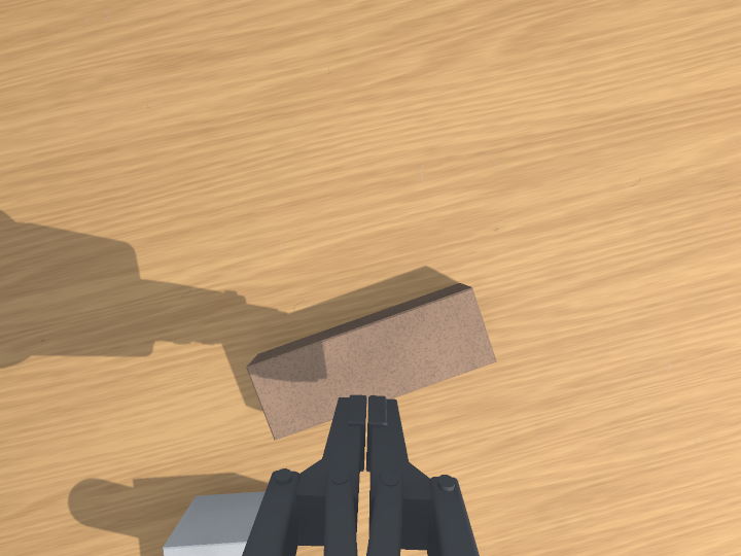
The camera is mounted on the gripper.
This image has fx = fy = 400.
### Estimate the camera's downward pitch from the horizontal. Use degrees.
85

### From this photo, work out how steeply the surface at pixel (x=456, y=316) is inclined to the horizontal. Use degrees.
0

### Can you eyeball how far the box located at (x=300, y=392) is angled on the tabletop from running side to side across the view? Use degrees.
19

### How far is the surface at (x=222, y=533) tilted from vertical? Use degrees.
0

